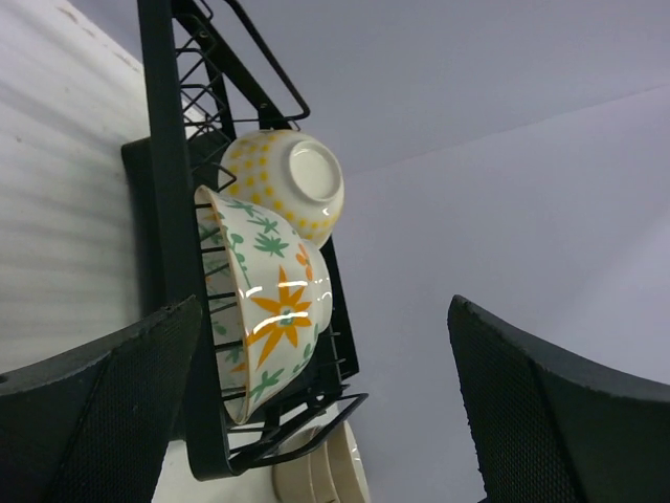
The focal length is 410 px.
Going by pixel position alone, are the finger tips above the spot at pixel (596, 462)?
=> Yes.
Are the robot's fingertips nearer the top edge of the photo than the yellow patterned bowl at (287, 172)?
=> No.
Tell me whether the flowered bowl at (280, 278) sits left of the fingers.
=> Yes.
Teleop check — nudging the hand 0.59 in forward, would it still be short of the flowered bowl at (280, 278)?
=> Yes.
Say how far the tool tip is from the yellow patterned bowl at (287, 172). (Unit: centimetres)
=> 19 cm.
